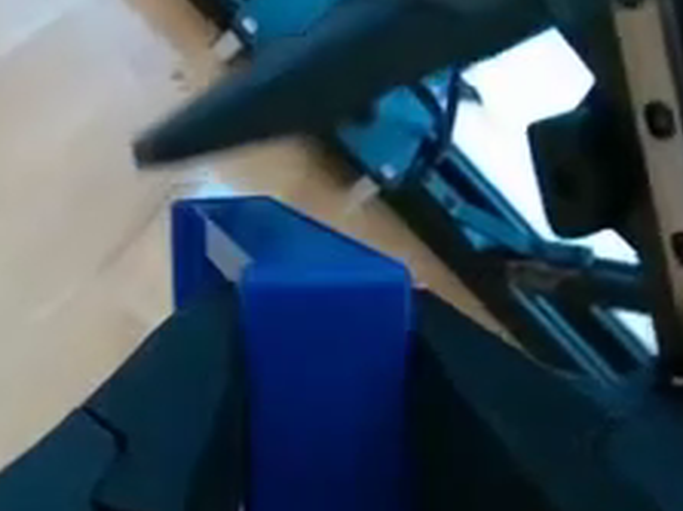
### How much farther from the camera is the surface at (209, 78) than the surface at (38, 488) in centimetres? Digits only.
44.6

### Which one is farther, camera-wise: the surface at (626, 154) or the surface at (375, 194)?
surface at (375, 194)

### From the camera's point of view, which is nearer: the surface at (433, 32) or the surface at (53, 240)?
surface at (433, 32)

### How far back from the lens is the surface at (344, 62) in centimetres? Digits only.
11.8

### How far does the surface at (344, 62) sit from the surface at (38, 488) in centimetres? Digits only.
7.0

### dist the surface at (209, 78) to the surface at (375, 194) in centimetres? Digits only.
11.5

